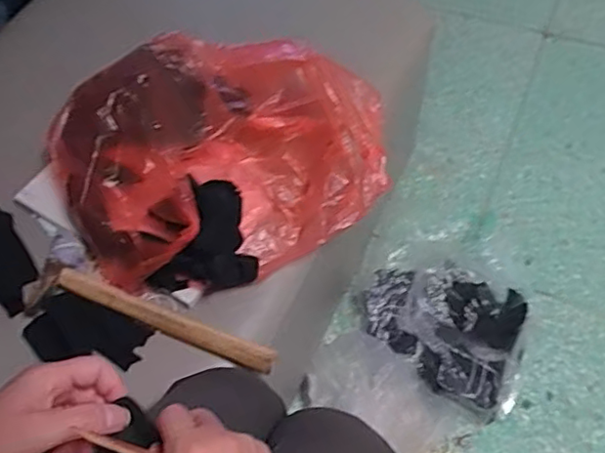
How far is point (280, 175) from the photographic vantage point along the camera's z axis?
792 mm

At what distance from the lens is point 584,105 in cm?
129.9

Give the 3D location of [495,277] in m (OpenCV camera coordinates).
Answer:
(0.313, 0.083, 1.002)

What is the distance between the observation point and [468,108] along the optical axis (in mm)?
1337

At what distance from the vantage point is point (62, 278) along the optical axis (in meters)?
0.71

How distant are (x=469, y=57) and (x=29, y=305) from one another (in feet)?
3.57

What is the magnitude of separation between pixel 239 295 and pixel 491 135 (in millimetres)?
783

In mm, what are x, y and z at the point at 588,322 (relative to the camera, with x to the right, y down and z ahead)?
(492, 165, 1058)

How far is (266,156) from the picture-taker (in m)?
0.80

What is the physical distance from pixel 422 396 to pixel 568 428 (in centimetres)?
24.1

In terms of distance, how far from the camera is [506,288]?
1.00m

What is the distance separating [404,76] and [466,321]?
0.42m

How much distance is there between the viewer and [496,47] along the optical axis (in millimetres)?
1417

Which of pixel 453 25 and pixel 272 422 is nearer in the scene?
pixel 272 422

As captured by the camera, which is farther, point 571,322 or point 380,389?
point 571,322

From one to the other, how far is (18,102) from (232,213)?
50.4 cm

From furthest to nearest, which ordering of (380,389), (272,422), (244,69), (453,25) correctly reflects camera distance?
(453,25)
(380,389)
(244,69)
(272,422)

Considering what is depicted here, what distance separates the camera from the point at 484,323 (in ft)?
3.16

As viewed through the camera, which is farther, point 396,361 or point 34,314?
point 396,361

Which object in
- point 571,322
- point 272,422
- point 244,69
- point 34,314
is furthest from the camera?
point 571,322

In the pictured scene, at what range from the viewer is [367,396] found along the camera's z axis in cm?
90.1

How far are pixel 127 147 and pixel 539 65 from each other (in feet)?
3.35

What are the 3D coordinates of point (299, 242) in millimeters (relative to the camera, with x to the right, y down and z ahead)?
(-3, 19, 731)
